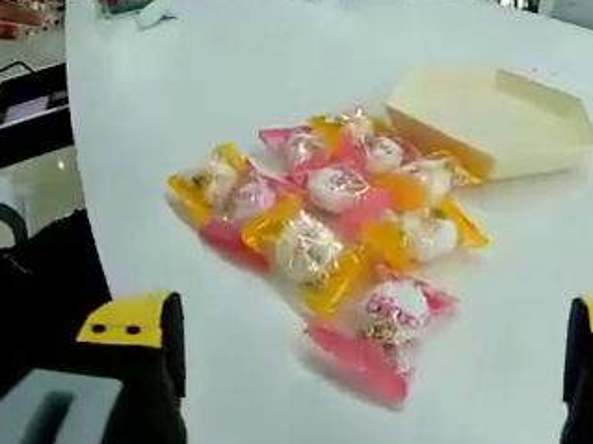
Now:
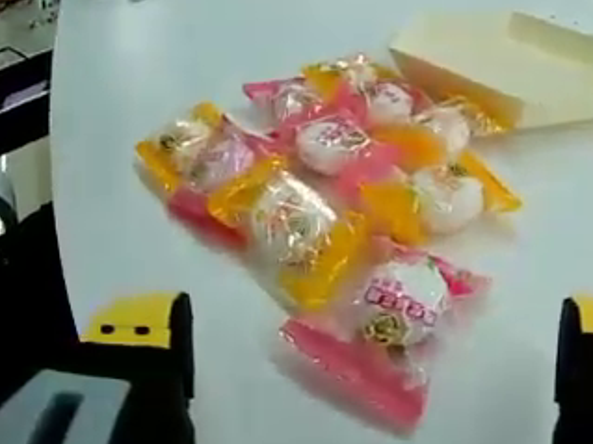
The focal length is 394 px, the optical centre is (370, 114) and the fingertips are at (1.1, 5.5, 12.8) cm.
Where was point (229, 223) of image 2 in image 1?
[258, 250]
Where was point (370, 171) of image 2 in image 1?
[368, 212]
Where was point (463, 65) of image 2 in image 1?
[446, 125]
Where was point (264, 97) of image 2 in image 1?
[278, 143]
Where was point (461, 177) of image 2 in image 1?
[440, 219]
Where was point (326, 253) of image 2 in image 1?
[335, 275]
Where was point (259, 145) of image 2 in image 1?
[278, 187]
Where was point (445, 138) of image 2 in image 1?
[429, 186]
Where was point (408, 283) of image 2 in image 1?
[398, 298]
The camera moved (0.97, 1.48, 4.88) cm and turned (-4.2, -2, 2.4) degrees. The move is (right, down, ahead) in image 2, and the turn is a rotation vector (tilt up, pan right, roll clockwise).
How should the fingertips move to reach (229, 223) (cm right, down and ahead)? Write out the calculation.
Match in image 1: (258, 250)
Lens distortion: large, but it mostly cancels out here
With the camera's turn undone = (258, 250) rotated by (4.2, 2, -2.4) degrees = (280, 221)
Parallax in x = 280 - 229 = 51 px
Pixels from centre = 280 - 370 = -90 px
Depth = (focal length × move right - pixels from centre × move ahead) / parallax = (394 × 0.97 - (-90) × 4.88) / 51 = (382.18 - (-439.2)) / 51 = 821.38 / 51 = 16.1 cm
Right of the camera ≈ -6.2 cm
Down from the camera ≈ 4.8 cm
From the fingertips = (right, down, depth) - fingertips = (-6.2, 4.8, 16.1) - (1.1, 5.5, 12.8) = (-7.3, -0.7, 3.3) cm
If I closed now, would that point be between the fingertips? no
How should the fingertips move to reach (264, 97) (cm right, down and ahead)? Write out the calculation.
Match in image 1: (278, 143)
Lens distortion: small
With the camera's turn undone = (278, 143) rotated by (4.2, 2, -2.4) degrees = (293, 117)
Parallax in x = 293 - 264 = 29 px
Pixels from centre = 293 - 370 = -77 px
Depth = (focal length × move right - pixels from centre × move ahead) / parallax = (394 × 0.97 - (-77) × 4.88) / 29 = (382.18 - (-375.76)) / 29 = 757.94 / 29 = 26.1 cm
Right of the camera ≈ -7.2 cm
Down from the camera ≈ -1.2 cm
From the fingertips = (right, down, depth) - fingertips = (-7.2, -1.2, 26.1) - (1.1, 5.5, 12.8) = (-8.3, -6.7, 13.3) cm
If I closed now, would that point be between the fingertips? no
